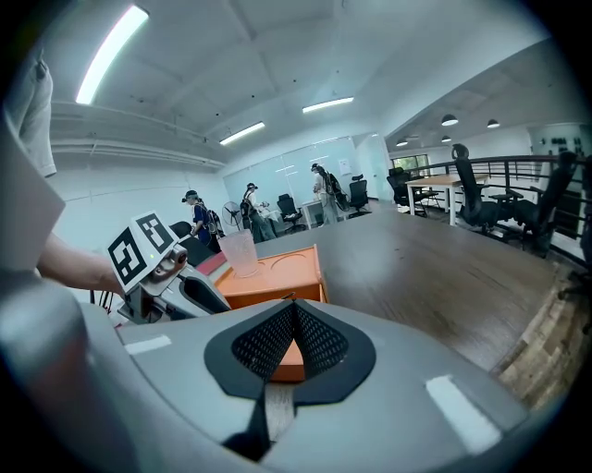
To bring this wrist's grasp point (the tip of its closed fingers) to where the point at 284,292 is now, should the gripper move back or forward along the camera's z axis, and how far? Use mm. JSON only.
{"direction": "forward", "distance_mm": 125}

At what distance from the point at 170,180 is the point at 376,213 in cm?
422.8

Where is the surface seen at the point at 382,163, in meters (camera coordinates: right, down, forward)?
(2.645, -2.122, 3.650)

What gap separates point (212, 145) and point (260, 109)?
1770 mm

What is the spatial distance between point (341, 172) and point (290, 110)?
2.34 m

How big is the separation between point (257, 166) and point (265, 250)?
13.746 ft

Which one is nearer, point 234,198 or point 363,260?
point 363,260

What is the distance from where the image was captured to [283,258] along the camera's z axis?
0.35 meters

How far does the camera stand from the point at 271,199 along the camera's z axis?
4.32 metres

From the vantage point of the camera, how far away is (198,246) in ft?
4.29

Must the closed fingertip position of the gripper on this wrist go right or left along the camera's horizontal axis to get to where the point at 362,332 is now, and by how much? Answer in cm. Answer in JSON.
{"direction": "right", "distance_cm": 4.0}

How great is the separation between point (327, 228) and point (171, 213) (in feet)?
12.10

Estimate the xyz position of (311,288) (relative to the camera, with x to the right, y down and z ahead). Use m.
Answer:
(0.025, 0.095, 0.224)

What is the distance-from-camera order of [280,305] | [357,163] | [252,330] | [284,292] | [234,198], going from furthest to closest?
[234,198]
[357,163]
[284,292]
[280,305]
[252,330]

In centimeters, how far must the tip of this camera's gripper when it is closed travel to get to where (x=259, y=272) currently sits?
21.7

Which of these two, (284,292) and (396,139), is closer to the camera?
(284,292)

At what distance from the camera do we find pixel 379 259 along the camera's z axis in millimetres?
328

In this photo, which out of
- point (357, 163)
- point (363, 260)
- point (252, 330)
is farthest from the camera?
point (357, 163)

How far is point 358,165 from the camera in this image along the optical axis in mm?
3708

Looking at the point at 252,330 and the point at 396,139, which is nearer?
the point at 252,330

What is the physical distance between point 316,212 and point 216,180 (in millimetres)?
3537

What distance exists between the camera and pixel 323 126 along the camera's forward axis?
3.47 meters

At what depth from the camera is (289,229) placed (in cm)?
420.3

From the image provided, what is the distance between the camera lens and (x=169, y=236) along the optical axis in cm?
16.6

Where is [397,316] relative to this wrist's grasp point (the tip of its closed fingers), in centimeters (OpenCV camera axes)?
(16.2, 7.7, 6.2)

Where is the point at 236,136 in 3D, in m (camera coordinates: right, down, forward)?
(-1.491, -2.388, 2.932)

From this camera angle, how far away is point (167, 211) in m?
2.56
